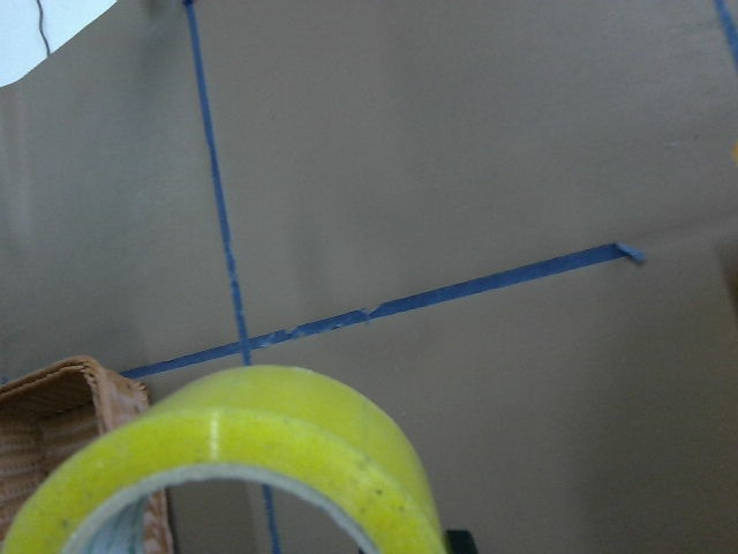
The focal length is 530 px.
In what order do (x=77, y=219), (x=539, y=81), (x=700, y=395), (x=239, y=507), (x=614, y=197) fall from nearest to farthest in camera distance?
(x=700, y=395), (x=614, y=197), (x=539, y=81), (x=239, y=507), (x=77, y=219)

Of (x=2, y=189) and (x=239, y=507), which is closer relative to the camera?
(x=239, y=507)

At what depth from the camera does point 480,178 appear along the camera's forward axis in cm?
36.8

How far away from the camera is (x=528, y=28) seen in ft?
1.175

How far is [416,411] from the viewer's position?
0.379m

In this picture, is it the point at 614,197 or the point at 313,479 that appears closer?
the point at 313,479

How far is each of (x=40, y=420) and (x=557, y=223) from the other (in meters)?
0.581

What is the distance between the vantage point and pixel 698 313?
0.979 feet

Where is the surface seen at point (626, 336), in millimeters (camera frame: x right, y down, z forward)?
(152, 36, 315)

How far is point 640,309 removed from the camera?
31.3 centimetres

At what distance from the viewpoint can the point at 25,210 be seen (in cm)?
65.6

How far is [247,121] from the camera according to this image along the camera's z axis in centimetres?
47.9

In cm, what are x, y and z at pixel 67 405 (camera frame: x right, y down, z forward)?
(-31.7, 13.6, 55.7)

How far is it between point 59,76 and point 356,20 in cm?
42.1

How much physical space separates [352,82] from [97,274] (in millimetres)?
352

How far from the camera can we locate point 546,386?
33.6 cm

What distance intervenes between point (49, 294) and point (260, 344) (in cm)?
32.5

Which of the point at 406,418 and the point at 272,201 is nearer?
the point at 406,418

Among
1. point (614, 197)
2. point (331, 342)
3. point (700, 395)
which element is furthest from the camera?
point (331, 342)

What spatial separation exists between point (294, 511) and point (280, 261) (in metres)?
0.202

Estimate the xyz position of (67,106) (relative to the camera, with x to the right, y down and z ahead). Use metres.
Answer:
(-0.357, -0.198, 0.626)

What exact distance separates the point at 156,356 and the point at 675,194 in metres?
0.456

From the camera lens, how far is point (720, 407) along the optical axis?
0.950 ft
